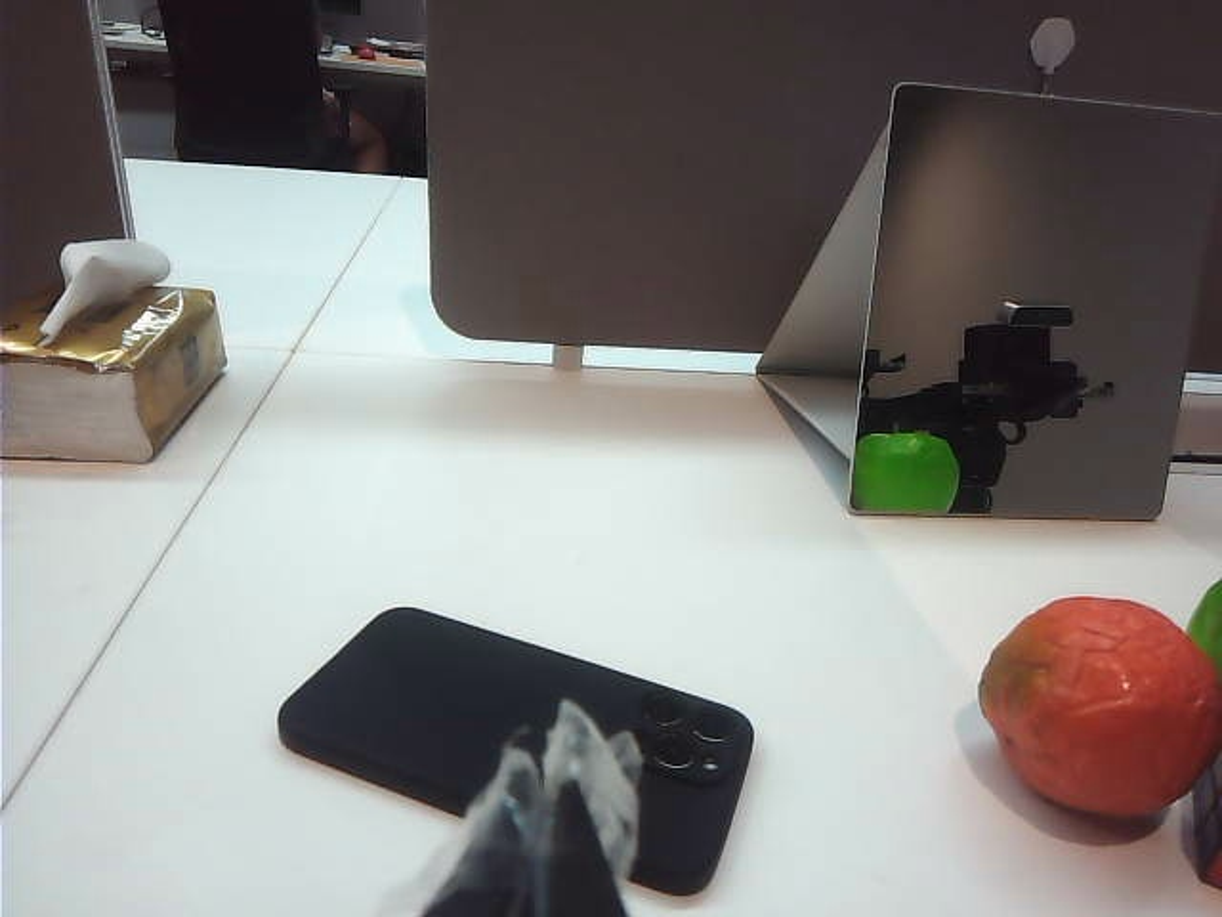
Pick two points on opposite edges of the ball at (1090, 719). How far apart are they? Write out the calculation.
Actual size ≈ 7.5 cm
Endpoints: (1025, 785), (1180, 629)
Size in pixels = √((1180 - 1025)² + (785 - 629)²) = 220 px
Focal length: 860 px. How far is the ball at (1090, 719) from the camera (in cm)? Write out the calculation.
Depth = focal length · actual size / size in pixels = 860 · 7.5 / 220 = 29.3 cm
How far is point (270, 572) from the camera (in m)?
0.400
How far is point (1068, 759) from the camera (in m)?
0.286
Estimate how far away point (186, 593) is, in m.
0.381
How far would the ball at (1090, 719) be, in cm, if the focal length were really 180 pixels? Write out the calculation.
Depth = focal length · actual size / size in pixels = 180 · 7.5 / 220 = 6.1 cm
